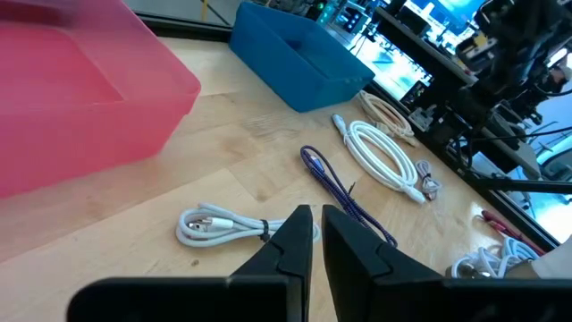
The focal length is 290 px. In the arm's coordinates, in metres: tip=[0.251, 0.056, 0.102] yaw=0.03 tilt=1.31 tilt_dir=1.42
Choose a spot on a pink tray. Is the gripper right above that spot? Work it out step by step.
Pink tray: at (100, 89)
Spot straight below the gripper: below the picture
Offset right in the picture ≈ -0.137 m
Offset up in the picture ≈ 0.165 m
Picture right, in the arm's axes = (cos(yaw), sin(yaw)) = (cos(0.03), sin(0.03)) = (1.000, 0.030)
Picture up, in the arm's axes = (-sin(yaw), cos(yaw)) = (-0.030, 1.000)
Move = offset right * picture right + offset up * picture up = -0.137 * (1.000, 0.030) + 0.165 * (-0.030, 1.000) = (-0.142, 0.161) m
New position = tip + move = (0.251, 0.056) + (-0.142, 0.161) = (0.109, 0.217) m
Distance to move = sqrt((-0.142)^2 + 0.161^2) = 0.215 m
Lined up (within 0.02 m)? 0.215 >= 0.02, so no
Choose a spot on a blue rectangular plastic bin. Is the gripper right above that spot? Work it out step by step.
Blue rectangular plastic bin: at (308, 68)
Spot straight below the gripper: below the picture
Offset right in the picture ≈ 0.047 m
Offset up in the picture ≈ 0.319 m
Picture right, in the arm's axes = (cos(yaw), sin(yaw)) = (cos(0.03), sin(0.03)) = (1.000, 0.030)
Picture up, in the arm's axes = (-sin(yaw), cos(yaw)) = (-0.030, 1.000)
Move = offset right * picture right + offset up * picture up = 0.047 * (1.000, 0.030) + 0.319 * (-0.030, 1.000) = (0.037, 0.320) m
New position = tip + move = (0.251, 0.056) + (0.037, 0.320) = (0.288, 0.376) m
Distance to move = sqrt(0.037^2 + 0.320^2) = 0.322 m
Lined up (within 0.02 m)? 0.322 >= 0.02, so no
